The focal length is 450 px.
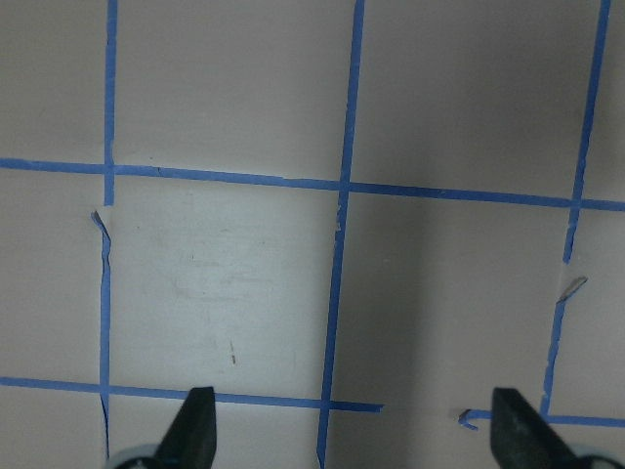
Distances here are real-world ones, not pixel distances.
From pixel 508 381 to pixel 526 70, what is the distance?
1.077 ft

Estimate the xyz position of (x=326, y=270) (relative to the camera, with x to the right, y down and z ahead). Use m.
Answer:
(0.012, 0.036, 0.480)

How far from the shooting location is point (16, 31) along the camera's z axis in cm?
44.7

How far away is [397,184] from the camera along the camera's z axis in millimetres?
468

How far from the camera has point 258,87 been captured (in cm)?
45.5

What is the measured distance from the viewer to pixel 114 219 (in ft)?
1.549

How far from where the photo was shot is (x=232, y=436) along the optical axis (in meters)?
0.505

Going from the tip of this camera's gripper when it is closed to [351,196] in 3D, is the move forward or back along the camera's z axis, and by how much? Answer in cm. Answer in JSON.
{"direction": "forward", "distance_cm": 31.0}

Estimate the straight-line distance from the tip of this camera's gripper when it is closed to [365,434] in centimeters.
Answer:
38.3

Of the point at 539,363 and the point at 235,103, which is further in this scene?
the point at 539,363

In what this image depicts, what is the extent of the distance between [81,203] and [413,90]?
1.182ft

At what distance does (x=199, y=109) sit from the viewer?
458 mm

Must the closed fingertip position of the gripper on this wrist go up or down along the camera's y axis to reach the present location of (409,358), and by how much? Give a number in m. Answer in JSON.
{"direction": "down", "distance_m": 0.075}

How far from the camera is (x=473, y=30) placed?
17.67 inches

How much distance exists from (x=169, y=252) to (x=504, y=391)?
400 millimetres

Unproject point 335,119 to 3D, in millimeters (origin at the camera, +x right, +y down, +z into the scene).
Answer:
(21, -118, 460)

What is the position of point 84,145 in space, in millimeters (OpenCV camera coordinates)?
(-236, -93, 462)

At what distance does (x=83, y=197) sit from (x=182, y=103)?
0.142 meters

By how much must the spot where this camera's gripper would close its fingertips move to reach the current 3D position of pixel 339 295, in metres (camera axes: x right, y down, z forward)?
(0.013, 0.006, 0.324)

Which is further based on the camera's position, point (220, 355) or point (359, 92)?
point (220, 355)

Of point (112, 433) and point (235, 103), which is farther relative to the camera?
point (112, 433)

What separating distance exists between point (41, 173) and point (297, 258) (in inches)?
10.94

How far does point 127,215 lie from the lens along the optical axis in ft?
1.548

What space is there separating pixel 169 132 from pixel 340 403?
34.1cm

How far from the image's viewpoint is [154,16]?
44.6 centimetres
